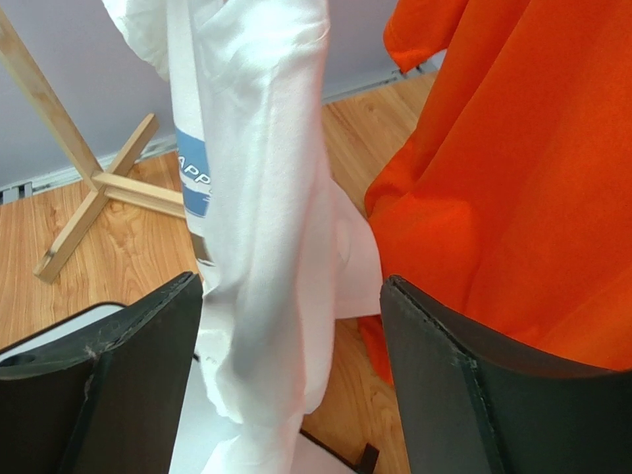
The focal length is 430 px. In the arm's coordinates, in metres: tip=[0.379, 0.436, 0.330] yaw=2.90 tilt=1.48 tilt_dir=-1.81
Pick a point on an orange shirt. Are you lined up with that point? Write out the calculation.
Orange shirt: pixel (542, 193)
Going straight down, the gripper lands at: (294, 433)
Offset right in the picture ≈ 0.170 m
Offset up in the picture ≈ 0.114 m
Picture right, in the arm's axes = (cos(yaw), sin(yaw)) = (cos(2.90), sin(2.90)) = (-0.971, 0.239)
Picture up, in the arm's axes = (-sin(yaw), cos(yaw)) = (-0.239, -0.971)
Move = offset right × picture right + offset up × picture up = 0.170 × (-0.971, 0.239) + 0.114 × (-0.239, -0.971) = (-0.192, -0.070) m
New position = tip + move = (0.379, 0.436) + (-0.192, -0.070) = (0.187, 0.366) m
Length of the move = √((-0.192)² + (-0.070)²) = 0.204 m
Lined up (within 0.02 m)? 0.204 ≥ 0.02, so no
